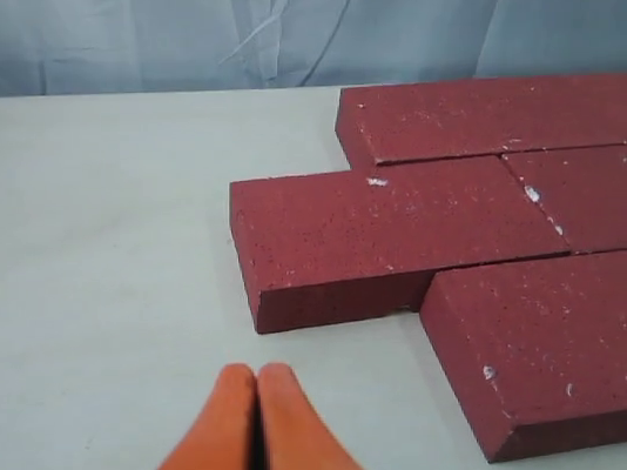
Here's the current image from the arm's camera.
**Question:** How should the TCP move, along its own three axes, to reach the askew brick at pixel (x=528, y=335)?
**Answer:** right by 177 mm, down by 107 mm, forward by 231 mm

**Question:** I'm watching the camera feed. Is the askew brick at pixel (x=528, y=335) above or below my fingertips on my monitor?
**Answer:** above

